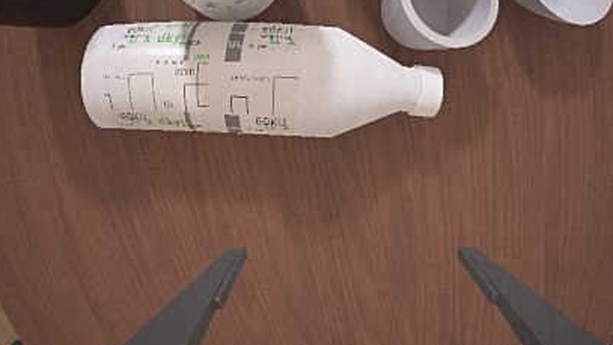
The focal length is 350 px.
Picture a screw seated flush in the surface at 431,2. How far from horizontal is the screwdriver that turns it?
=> 90 degrees
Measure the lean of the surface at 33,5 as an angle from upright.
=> 1 degree
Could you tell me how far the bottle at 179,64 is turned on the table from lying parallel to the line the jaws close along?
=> 4 degrees
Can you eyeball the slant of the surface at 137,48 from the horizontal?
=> 27 degrees
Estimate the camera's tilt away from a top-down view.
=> 14 degrees
